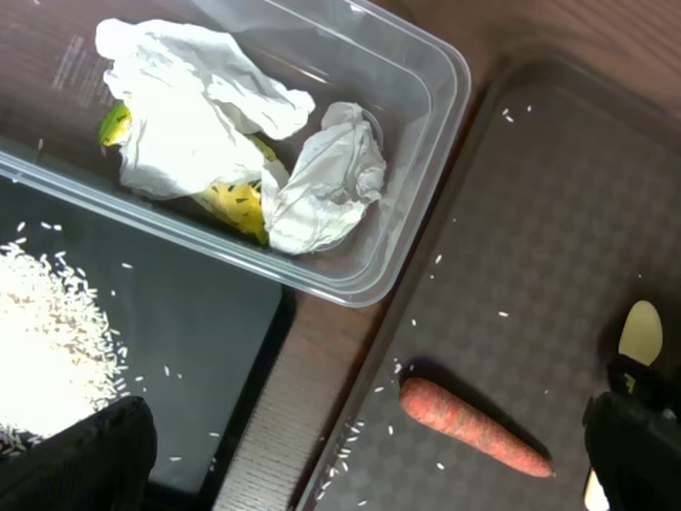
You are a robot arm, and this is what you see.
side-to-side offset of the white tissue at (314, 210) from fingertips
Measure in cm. left by 2.9
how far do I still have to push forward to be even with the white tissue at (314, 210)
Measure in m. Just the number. 0.174
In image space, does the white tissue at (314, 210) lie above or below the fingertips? above
